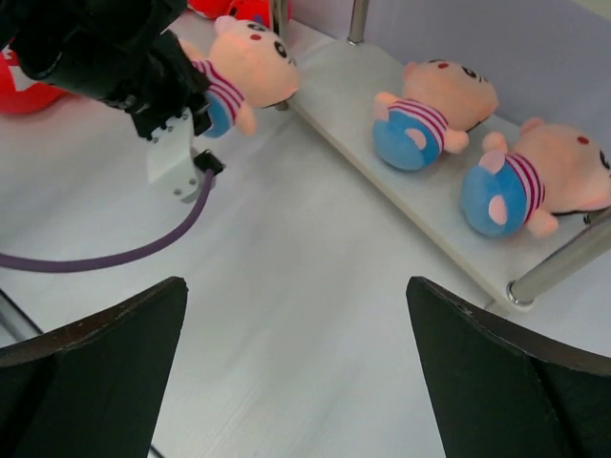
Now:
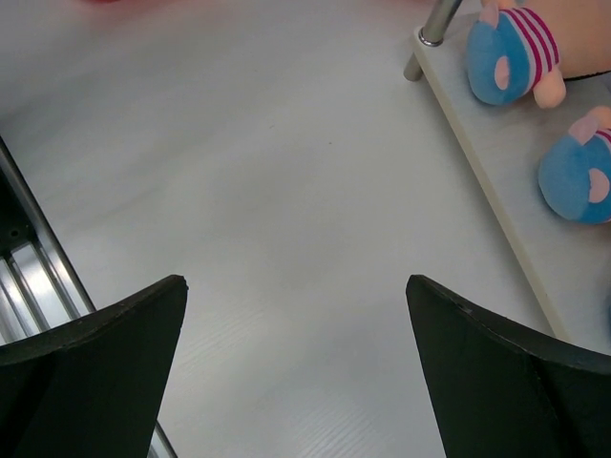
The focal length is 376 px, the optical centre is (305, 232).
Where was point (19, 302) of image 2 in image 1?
out of view
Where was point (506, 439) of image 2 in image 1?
on the gripper
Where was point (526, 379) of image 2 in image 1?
on the gripper
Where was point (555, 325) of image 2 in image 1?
[430, 234]
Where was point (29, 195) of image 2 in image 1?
out of view
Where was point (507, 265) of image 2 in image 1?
[392, 213]
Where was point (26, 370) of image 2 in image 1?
on the gripper
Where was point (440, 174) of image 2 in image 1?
[321, 165]
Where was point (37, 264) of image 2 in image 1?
out of view
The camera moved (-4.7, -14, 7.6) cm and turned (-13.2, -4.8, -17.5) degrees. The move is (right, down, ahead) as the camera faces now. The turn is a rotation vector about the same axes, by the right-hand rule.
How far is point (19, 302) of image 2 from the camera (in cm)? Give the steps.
In image 1: out of view, so can't triangulate
Depth ~ 38.1 cm
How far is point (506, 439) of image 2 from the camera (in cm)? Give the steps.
In image 1: it moves with the camera, so can't triangulate
Depth ~ 7.9 cm
